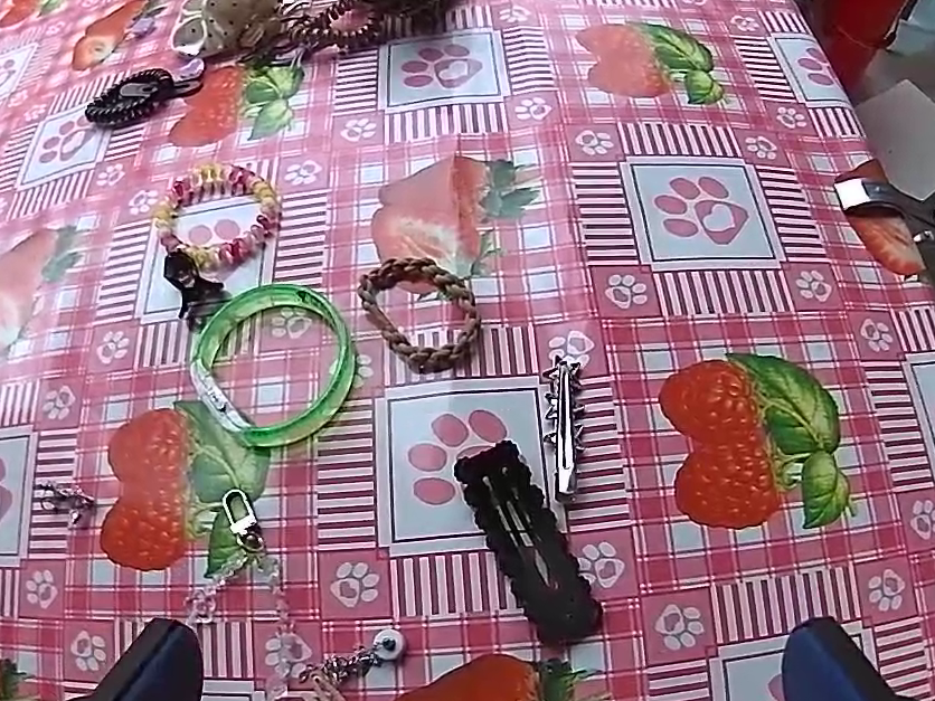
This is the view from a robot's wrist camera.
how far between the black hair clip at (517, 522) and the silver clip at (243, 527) 0.114 metres
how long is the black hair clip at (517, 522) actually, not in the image 0.084 metres
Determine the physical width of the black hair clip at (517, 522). 0.027 metres
